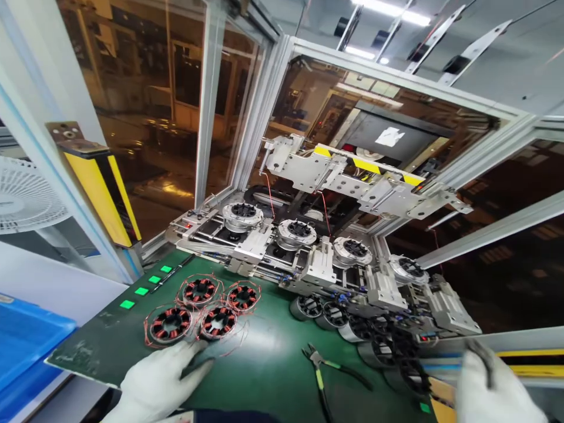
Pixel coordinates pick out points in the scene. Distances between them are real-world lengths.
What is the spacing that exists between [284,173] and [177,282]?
19.13 inches

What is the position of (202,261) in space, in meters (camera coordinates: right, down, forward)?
(-0.223, 0.186, 0.506)

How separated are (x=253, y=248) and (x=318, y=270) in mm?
145

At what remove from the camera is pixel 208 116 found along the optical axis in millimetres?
518

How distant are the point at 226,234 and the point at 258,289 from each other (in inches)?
9.12

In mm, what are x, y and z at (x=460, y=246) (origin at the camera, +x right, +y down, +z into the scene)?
(651, 172, 695)

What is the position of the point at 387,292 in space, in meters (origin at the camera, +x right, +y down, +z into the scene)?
(0.216, 0.223, 0.387)

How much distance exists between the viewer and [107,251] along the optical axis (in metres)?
0.400

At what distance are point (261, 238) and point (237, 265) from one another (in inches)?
3.82

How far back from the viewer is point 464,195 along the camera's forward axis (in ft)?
11.433

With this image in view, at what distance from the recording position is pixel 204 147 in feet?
1.976

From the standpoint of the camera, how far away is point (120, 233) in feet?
1.078

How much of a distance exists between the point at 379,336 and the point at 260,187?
0.826m

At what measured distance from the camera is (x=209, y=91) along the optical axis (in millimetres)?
466

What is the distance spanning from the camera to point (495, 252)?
2648 millimetres

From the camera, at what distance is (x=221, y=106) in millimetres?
2695

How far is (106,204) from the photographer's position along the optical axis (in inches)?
10.49

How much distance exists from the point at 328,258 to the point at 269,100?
844 millimetres
